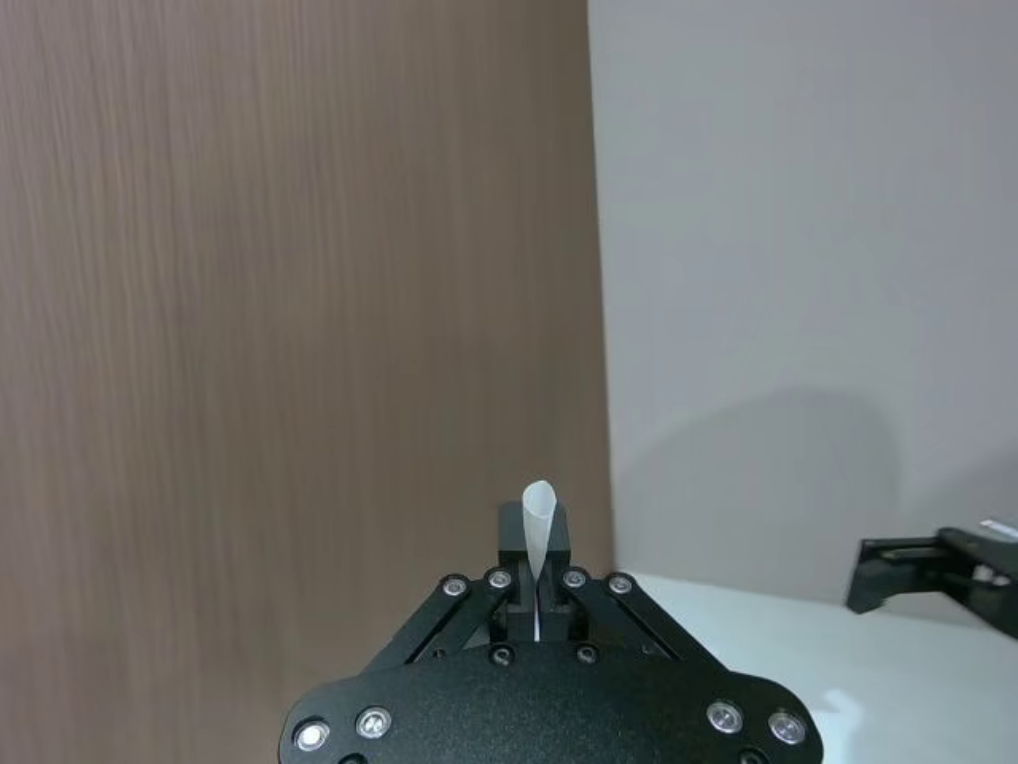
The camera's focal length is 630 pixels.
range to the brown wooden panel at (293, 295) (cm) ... 41.0
